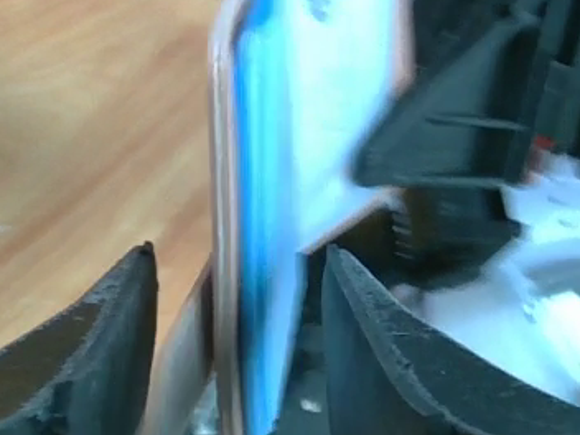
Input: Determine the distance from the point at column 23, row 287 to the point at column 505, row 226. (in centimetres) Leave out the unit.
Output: 31.0
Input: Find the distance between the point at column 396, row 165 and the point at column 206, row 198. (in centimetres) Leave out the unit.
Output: 28.1
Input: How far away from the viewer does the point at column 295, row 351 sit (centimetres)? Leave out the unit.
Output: 50.9
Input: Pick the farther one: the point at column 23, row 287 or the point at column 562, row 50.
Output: point at column 23, row 287
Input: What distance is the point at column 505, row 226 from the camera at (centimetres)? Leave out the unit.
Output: 48.9
